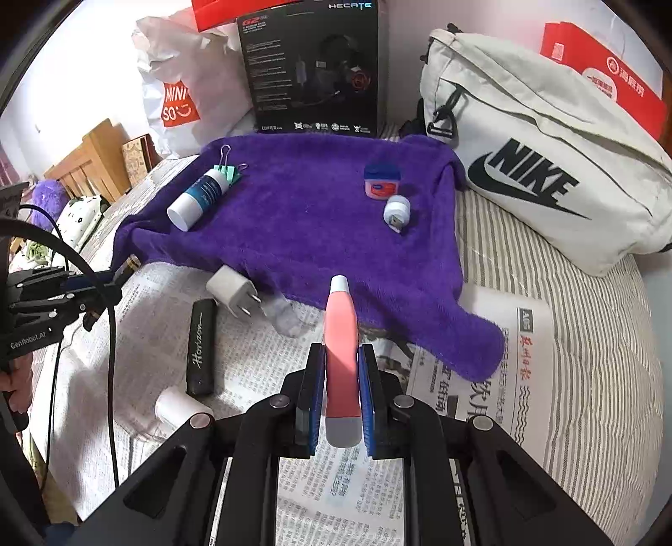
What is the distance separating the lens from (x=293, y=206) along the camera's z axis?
0.26 meters

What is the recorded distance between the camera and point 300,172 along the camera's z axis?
294mm

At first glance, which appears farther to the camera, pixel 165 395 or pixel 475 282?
pixel 475 282

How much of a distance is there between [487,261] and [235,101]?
436 millimetres

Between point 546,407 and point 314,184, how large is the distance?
12.23 inches

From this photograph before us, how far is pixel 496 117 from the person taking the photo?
0.598ft

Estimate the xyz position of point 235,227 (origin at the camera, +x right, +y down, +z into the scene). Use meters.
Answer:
(-0.108, -0.059, 0.244)

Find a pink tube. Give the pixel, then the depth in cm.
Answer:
(342, 357), 11.3 cm

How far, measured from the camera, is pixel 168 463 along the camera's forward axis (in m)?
0.04

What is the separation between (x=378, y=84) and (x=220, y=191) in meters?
0.26

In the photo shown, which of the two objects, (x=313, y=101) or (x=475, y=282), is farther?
(x=313, y=101)

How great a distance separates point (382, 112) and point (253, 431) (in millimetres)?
439

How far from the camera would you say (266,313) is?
0.19 meters

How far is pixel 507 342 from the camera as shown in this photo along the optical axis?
0.16m

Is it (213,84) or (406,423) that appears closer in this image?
(406,423)

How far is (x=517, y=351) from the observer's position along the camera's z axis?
15.5cm

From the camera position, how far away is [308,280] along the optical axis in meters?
0.17

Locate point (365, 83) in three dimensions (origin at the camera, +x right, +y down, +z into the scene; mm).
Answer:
(33, -280, 275)

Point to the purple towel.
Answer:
[303,219]
